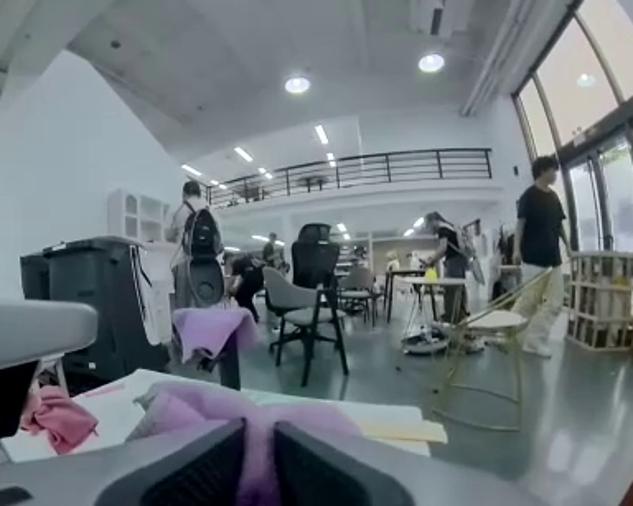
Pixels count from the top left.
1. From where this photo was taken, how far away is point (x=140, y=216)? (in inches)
roughly 101.3 inches
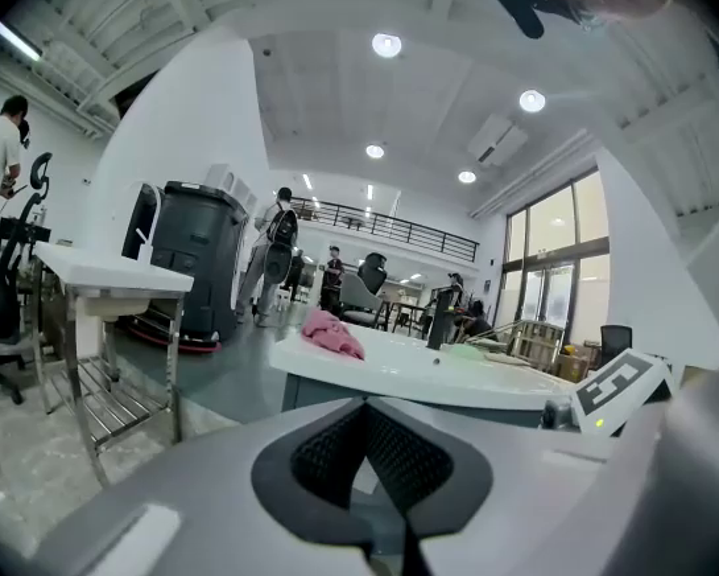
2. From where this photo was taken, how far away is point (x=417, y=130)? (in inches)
roughly 189.3 inches
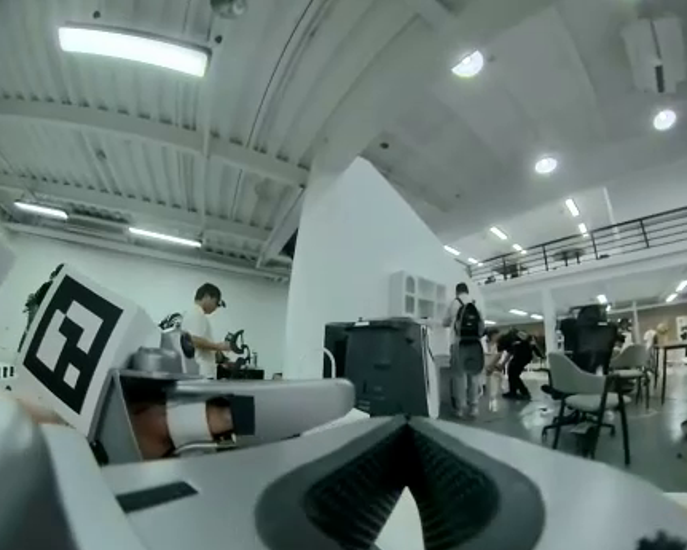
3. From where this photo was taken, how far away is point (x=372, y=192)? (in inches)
roughly 134.3 inches
